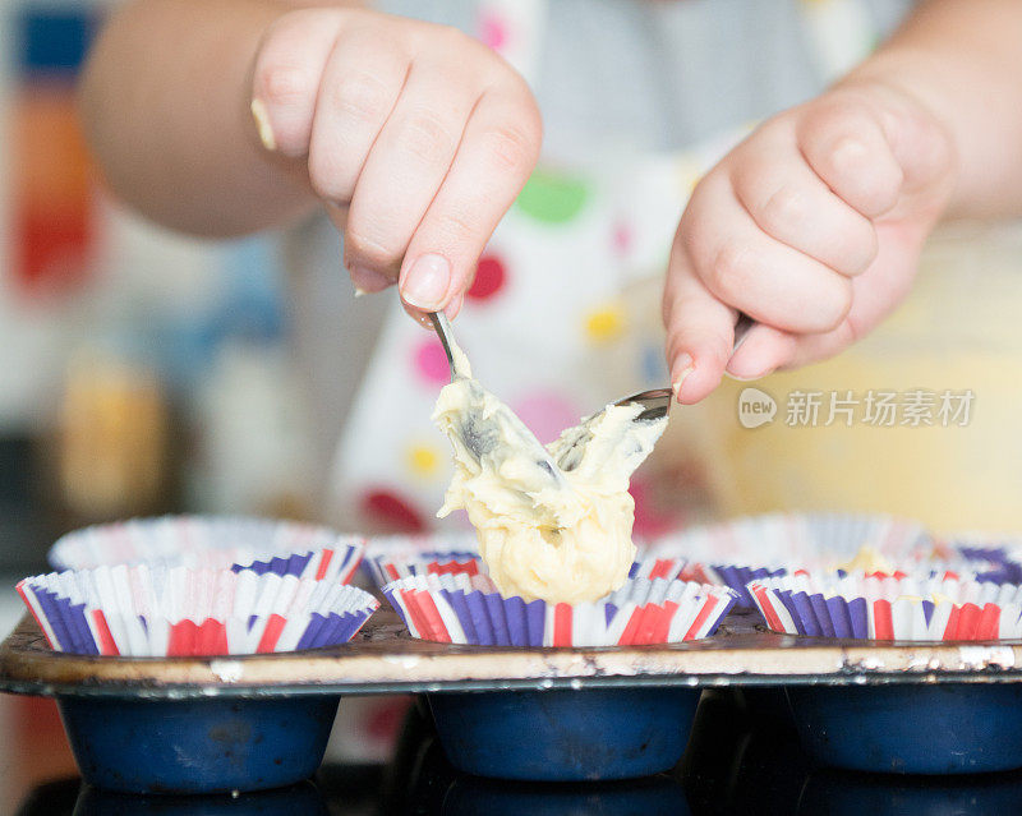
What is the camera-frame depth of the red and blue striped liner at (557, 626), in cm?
67.1
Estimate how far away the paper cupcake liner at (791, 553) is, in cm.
87.3
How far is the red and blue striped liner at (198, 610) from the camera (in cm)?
67.8
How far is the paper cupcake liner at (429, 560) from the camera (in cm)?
78.0
